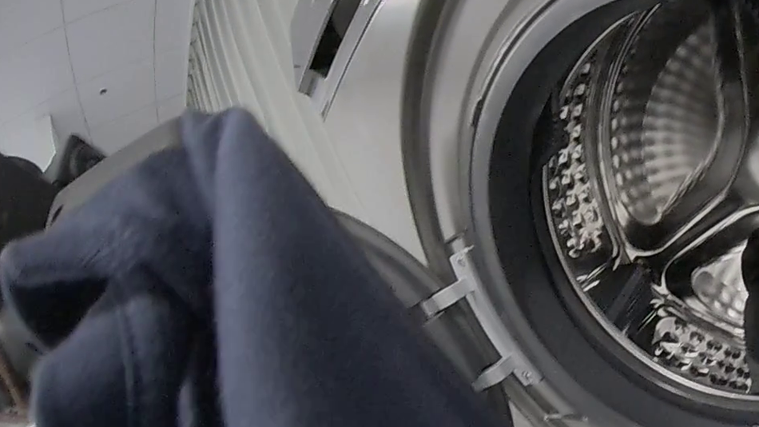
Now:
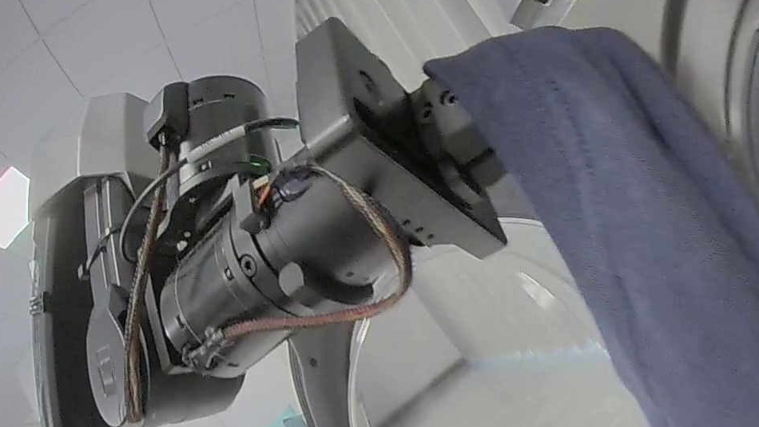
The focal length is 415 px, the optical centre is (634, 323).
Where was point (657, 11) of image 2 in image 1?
[396, 97]
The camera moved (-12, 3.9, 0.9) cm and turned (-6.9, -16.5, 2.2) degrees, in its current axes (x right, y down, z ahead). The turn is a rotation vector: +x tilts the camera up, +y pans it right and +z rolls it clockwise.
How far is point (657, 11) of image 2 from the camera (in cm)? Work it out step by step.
In image 1: (396, 97)
Lens distortion: too large to triangulate
Depth ≈ 26.2 cm
